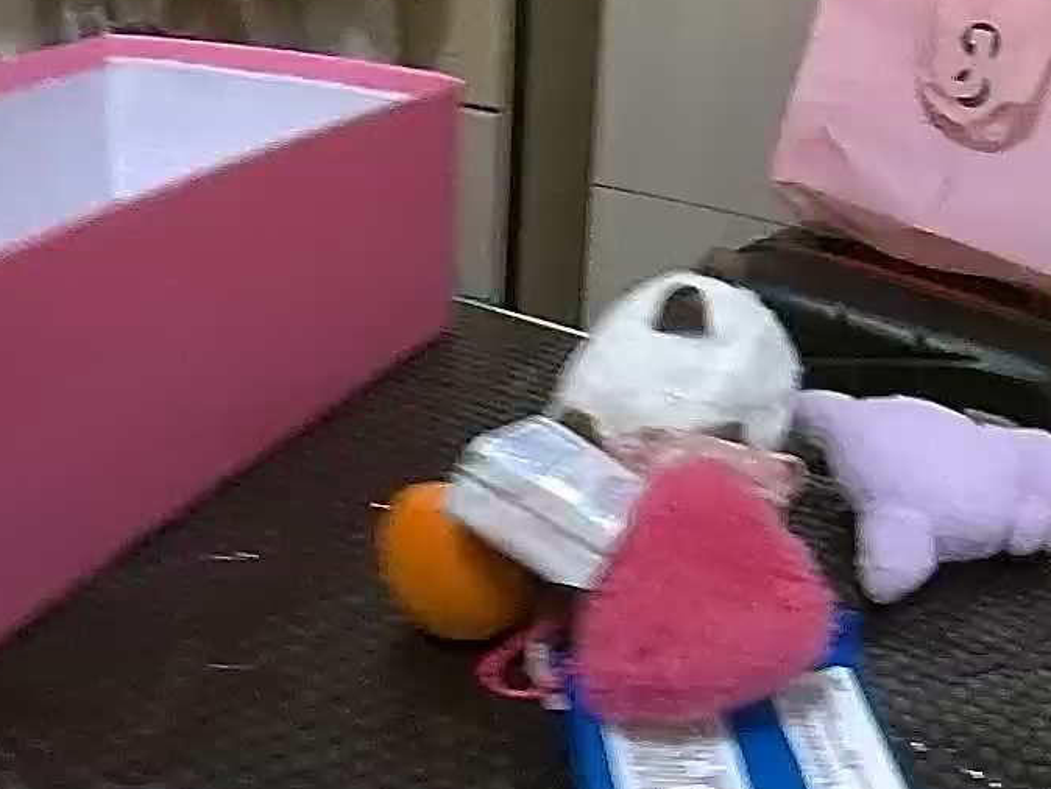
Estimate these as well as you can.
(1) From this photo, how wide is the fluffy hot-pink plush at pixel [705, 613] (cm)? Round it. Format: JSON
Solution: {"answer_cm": 5}
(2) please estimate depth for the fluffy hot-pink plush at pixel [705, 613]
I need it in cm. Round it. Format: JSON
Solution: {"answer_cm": 26}
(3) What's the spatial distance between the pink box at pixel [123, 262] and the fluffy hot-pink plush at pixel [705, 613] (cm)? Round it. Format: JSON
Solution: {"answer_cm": 18}
